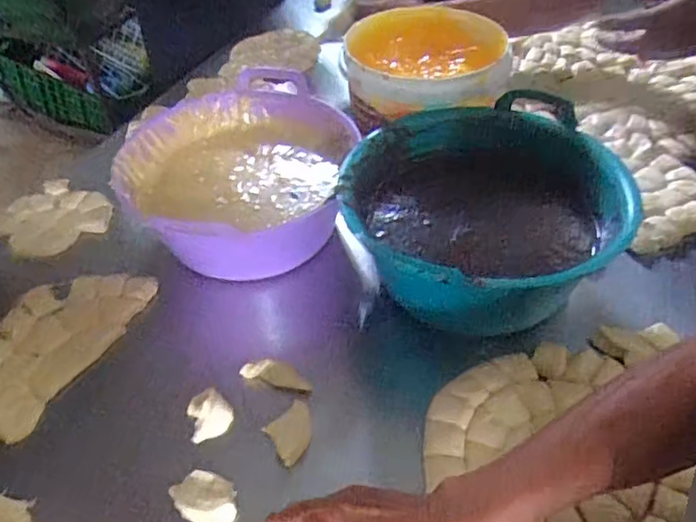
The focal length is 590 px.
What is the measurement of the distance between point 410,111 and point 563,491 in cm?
49.7

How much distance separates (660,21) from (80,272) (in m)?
0.776

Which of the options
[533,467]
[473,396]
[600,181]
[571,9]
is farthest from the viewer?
[571,9]

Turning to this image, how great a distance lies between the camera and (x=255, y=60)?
3.628 feet

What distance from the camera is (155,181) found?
72.9 cm

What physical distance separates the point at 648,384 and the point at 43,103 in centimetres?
267.8

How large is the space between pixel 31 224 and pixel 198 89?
0.400 meters

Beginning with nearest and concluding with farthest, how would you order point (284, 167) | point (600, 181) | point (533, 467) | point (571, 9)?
1. point (533, 467)
2. point (600, 181)
3. point (284, 167)
4. point (571, 9)

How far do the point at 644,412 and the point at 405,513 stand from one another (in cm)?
17.5

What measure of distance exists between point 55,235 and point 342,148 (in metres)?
0.393

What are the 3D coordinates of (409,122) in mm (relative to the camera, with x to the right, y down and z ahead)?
(76, -169, 723)

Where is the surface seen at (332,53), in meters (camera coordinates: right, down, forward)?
(-0.027, -0.362, 1.030)

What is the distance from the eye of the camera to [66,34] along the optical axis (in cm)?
230.1

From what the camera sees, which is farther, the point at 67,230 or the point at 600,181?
the point at 67,230

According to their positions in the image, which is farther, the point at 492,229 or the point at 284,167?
the point at 284,167

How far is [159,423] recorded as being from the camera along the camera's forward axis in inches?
28.66

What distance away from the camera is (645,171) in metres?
0.828

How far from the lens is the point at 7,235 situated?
776 mm

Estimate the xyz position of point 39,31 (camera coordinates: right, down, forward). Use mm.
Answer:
(-1184, -882, 2267)

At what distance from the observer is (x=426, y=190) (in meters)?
0.685

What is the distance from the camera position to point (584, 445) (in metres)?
0.398

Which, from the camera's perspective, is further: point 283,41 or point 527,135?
point 283,41

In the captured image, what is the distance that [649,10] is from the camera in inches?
27.50
